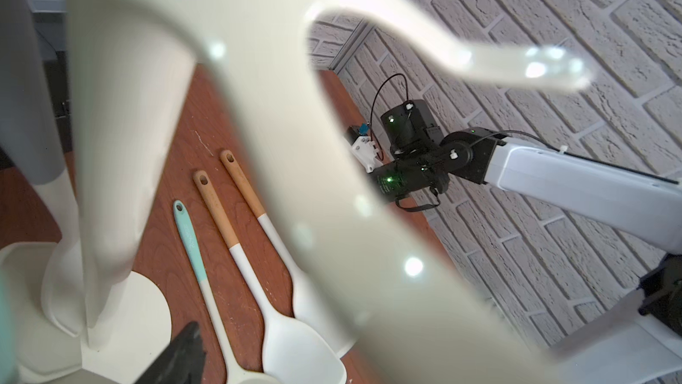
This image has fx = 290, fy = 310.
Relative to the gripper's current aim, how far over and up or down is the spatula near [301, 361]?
The offset is 0.5 centimeters to the left and 30.2 centimeters down.
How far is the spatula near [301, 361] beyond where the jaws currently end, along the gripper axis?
16.9 centimeters forward.
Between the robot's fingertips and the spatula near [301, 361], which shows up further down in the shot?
In the shot, the spatula near [301, 361] appears further down.
